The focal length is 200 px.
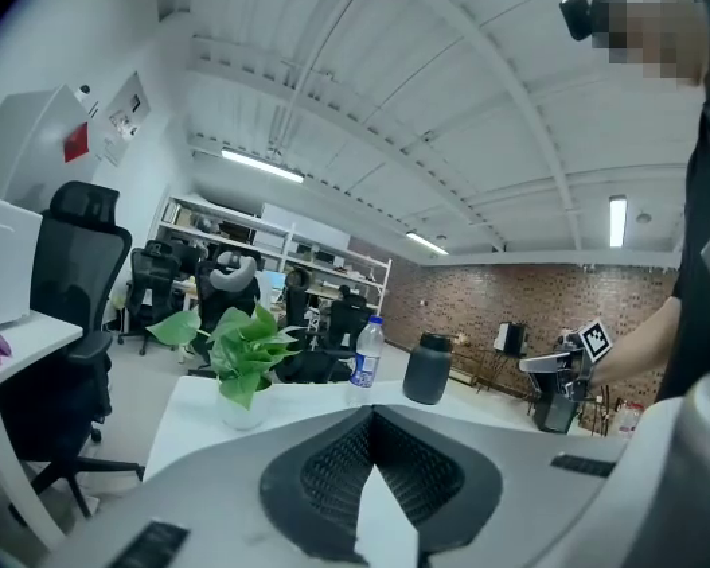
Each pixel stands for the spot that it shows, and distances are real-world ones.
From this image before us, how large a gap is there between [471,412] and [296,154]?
11.120 ft

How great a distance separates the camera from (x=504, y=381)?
301.5cm

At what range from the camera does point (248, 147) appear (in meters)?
2.59

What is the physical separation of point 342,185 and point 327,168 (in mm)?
433

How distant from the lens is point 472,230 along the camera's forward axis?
11.546 feet

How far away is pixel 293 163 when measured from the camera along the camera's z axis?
2.91 m

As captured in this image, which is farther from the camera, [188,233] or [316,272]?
[316,272]

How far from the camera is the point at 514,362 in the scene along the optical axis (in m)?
2.99

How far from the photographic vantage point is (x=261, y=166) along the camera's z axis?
2365mm

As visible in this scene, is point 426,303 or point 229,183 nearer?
point 229,183

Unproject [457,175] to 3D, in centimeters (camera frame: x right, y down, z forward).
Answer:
(130.6, -142.6, 229.4)

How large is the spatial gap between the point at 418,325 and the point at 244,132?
538.0 centimetres

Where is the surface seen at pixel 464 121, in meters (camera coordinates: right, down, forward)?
(1.019, -1.585, 1.519)

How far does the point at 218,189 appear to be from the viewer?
338.6 centimetres

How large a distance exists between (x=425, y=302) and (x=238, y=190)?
505.7 centimetres

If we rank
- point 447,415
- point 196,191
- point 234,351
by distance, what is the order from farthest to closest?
point 196,191, point 447,415, point 234,351

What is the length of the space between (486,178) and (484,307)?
9.185ft

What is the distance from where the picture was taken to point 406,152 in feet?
7.23

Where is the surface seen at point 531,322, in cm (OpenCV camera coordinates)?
(327.7, 66.5, 295.5)

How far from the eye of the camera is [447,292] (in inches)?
188.78

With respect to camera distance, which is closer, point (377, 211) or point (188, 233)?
point (188, 233)

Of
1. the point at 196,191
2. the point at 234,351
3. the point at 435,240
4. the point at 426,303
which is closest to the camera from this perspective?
the point at 234,351

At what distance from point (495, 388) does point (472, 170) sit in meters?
3.79
